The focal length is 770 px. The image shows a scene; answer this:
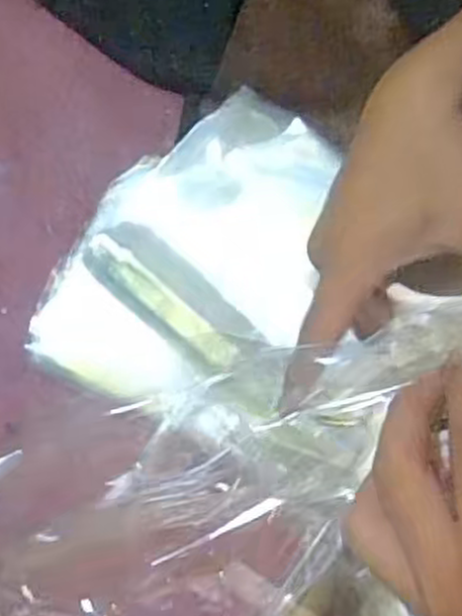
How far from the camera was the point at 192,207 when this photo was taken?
0.55m

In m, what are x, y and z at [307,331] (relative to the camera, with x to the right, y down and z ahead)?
(0.034, 0.009, 0.346)

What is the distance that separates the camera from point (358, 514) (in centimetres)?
27.9

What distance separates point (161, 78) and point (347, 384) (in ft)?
1.16

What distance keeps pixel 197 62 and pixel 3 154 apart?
167 millimetres

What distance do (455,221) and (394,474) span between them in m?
0.11

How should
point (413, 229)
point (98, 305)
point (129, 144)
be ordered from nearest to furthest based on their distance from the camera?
point (413, 229), point (98, 305), point (129, 144)

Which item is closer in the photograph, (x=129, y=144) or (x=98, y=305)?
(x=98, y=305)

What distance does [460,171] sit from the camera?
0.33 metres

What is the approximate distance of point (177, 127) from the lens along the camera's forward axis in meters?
0.60

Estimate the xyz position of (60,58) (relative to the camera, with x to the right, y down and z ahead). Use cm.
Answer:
(-13.7, -20.2, 60.8)

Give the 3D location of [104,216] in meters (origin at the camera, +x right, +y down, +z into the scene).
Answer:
(-0.091, -0.068, 0.559)

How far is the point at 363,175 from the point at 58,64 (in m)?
0.36

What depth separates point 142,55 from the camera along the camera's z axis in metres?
0.60

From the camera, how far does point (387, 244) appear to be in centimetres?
32.9

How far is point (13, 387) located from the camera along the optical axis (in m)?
0.56

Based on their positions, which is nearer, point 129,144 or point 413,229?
point 413,229

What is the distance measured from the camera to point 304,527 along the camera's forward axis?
1.064 ft

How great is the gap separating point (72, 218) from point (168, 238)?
8.9cm

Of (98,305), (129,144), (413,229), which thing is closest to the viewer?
(413,229)

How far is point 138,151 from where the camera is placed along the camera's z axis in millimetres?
596

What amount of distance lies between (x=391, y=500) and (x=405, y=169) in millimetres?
142
